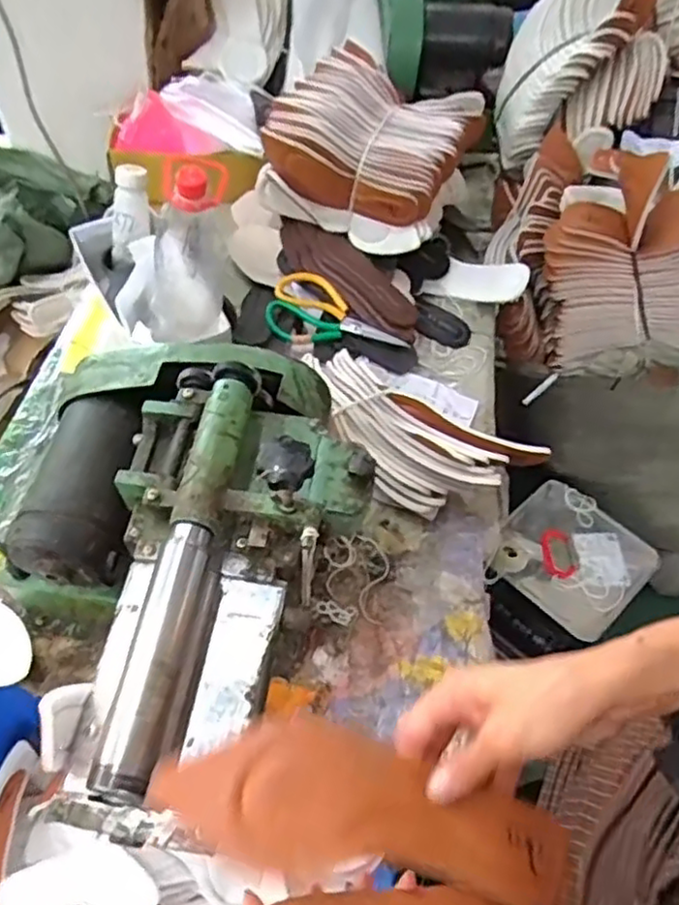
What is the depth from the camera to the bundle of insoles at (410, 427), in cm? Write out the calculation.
Opposite edges: (310, 356), (535, 464)
True size across the view ≈ 29.1 cm
Apparent size = √((535 − 310)² + (464 − 356)²) = 250 px
Focal length ≈ 680 px
Distance from the camera = focal length × true size ÷ apparent size = 680 × 29.1 ÷ 250 = 79.2 cm
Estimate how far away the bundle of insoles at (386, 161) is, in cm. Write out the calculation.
Opposite edges: (267, 116), (446, 203)
True size across the view ≈ 28.4 cm
Apparent size = √((446 − 267)² + (203 − 116)²) = 199 px
Distance from the camera = focal length × true size ÷ apparent size = 680 × 28.4 ÷ 199 = 97.0 cm
